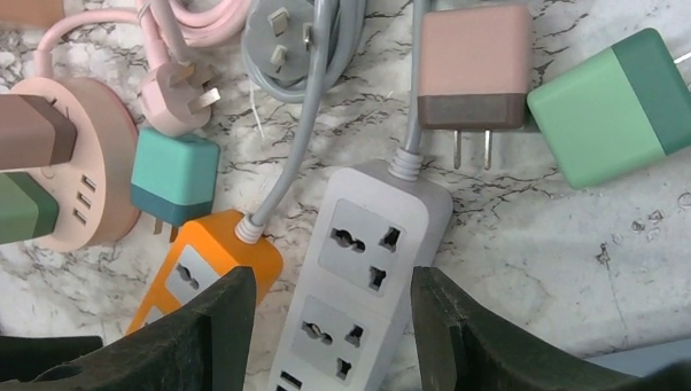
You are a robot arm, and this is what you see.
How much distance separates the camera from point (425, 286)?
12.5 cm.
How much distance separates the camera from point (164, 320)?
10.0 cm.
How much distance separates the camera from point (198, 236)?
25.6 cm.
